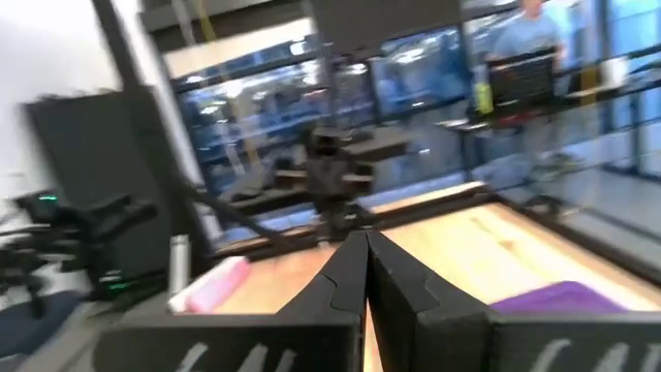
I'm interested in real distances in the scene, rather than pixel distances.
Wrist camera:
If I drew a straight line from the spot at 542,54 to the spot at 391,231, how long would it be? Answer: 212 centimetres.
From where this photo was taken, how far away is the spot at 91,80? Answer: 301 centimetres.
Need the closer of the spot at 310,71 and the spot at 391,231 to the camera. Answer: The spot at 391,231.
